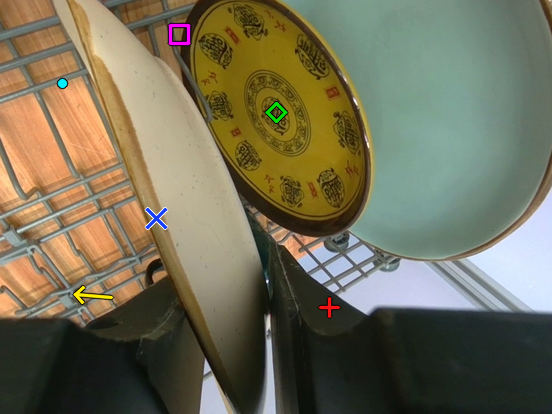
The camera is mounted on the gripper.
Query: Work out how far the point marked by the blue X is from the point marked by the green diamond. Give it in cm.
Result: Approximately 15.1 centimeters.
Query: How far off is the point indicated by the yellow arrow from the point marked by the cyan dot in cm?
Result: Approximately 18.4 centimeters.
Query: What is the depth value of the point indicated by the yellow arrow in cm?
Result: Approximately 30.4 centimeters.
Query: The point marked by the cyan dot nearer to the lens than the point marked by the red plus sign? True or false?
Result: False.
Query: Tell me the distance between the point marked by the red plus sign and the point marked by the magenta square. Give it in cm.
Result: Approximately 21.0 centimeters.
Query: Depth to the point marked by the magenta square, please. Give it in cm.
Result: Approximately 22.8 centimeters.
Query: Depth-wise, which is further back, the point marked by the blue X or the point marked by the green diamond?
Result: The point marked by the green diamond.
